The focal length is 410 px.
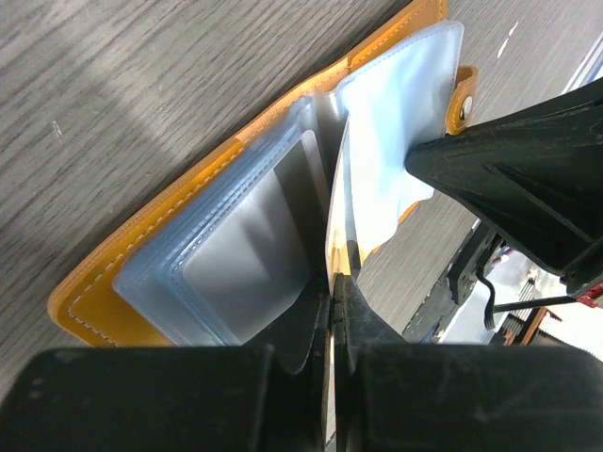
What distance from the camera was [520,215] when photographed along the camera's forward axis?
0.536 feet

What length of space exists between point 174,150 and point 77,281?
0.118ft

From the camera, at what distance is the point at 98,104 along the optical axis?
8.4cm

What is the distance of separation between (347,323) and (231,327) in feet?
0.14

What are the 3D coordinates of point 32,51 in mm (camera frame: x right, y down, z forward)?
(-45, -30, 73)

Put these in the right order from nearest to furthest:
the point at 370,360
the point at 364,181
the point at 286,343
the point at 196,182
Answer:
the point at 370,360 < the point at 286,343 < the point at 196,182 < the point at 364,181

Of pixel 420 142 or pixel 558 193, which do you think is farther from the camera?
pixel 420 142

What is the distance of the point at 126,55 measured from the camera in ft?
0.27

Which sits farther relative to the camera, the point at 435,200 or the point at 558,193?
the point at 435,200

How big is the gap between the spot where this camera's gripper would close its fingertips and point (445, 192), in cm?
6.9

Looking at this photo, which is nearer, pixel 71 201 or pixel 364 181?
pixel 71 201

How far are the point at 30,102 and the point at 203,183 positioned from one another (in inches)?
1.54

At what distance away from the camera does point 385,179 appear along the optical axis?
0.17 meters

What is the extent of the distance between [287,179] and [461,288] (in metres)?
0.28

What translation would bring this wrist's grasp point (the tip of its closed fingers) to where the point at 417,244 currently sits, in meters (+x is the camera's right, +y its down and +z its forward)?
(0.063, -0.007, 0.101)

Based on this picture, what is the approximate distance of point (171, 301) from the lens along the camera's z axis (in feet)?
0.33

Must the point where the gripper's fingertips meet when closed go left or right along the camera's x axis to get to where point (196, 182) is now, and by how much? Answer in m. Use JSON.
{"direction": "left", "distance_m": 0.036}

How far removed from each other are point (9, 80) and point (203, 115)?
0.04m

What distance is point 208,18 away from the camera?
3.62 inches

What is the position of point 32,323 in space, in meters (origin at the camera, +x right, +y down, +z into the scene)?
(-0.058, 0.021, 0.093)

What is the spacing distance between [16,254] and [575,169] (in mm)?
165

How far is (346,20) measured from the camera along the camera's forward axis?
12.3cm

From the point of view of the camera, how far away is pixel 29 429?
31 mm

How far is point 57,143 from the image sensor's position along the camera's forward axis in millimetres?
81

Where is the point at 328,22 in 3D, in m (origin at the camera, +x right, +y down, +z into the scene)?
(0.008, -0.059, 0.118)

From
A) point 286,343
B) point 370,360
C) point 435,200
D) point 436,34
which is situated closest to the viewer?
point 370,360

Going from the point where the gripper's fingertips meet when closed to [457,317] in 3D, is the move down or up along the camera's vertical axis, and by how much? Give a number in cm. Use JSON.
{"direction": "down", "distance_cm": 7.7}
